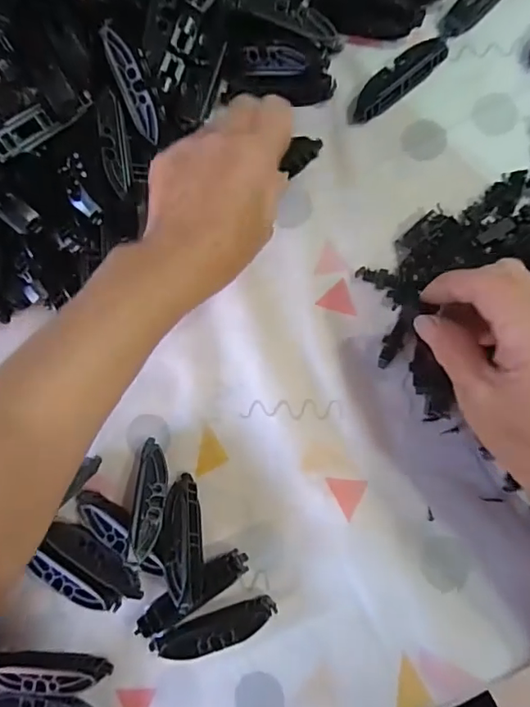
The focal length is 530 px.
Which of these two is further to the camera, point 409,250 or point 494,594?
point 409,250

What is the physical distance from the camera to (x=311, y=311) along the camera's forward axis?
368 mm

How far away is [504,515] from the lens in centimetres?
33.0

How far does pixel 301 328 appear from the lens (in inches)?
14.39

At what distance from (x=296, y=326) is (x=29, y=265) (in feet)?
0.611

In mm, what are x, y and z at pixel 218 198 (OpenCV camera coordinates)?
(-26, -86, 298)

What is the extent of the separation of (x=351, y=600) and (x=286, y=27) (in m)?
0.395

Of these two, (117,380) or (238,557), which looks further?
(238,557)

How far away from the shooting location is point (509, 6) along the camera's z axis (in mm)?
388

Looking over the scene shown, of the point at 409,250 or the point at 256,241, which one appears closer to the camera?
the point at 256,241

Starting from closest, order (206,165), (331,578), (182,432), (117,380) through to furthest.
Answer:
(117,380) → (206,165) → (331,578) → (182,432)

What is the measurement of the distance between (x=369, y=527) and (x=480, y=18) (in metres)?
0.368

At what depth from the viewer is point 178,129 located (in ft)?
1.244

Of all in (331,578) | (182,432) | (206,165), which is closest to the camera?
(206,165)

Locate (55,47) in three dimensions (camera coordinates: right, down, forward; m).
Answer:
(-0.132, -0.192, 0.339)

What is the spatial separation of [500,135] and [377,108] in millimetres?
88

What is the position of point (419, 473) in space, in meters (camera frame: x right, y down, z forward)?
(0.101, 0.079, 0.343)

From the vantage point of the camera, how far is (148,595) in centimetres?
34.4

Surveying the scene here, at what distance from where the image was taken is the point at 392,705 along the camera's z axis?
0.314 m

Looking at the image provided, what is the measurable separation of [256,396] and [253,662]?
0.169 meters

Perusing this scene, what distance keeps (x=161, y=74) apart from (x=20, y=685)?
0.412m

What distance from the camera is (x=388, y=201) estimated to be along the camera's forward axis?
0.376m

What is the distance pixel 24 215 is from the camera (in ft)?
1.169
